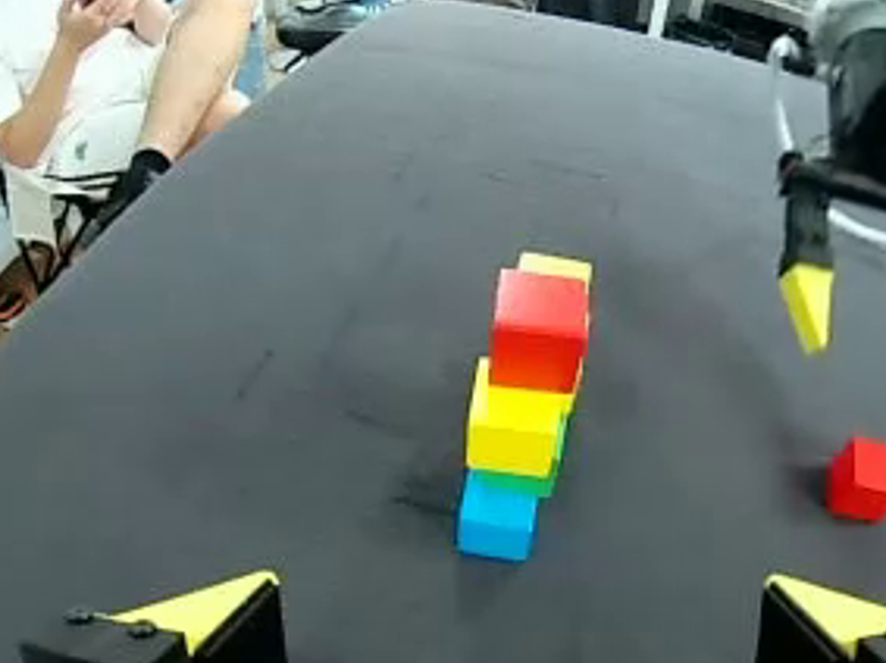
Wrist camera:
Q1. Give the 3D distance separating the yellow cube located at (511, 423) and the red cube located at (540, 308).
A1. 40 millimeters

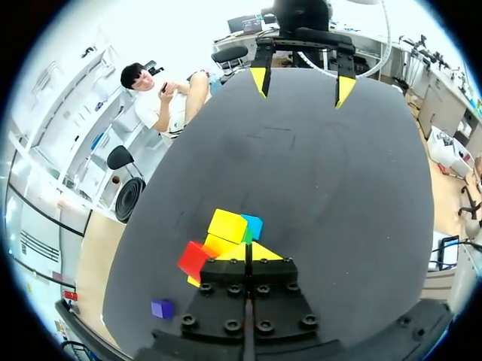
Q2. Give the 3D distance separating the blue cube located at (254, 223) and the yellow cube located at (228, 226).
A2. 66 millimeters

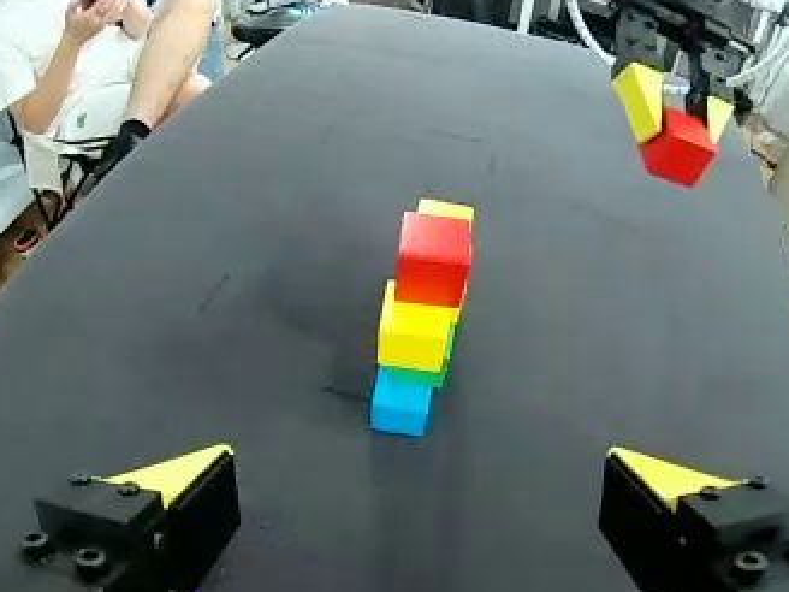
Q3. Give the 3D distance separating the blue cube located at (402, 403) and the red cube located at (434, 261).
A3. 89 millimeters

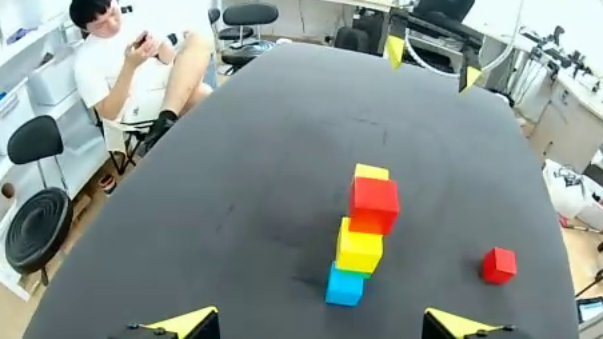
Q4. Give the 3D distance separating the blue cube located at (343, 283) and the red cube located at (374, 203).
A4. 89 millimeters

